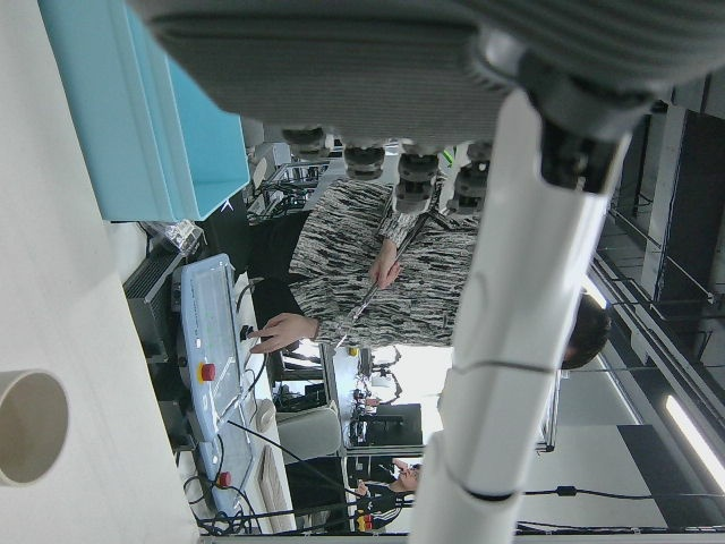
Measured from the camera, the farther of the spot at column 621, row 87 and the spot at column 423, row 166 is the spot at column 423, row 166.
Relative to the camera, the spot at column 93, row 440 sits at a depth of 60 centimetres.
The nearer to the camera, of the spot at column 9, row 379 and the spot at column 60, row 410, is the spot at column 9, row 379.
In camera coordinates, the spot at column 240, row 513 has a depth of 120 centimetres.
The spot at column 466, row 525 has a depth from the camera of 18 centimetres.
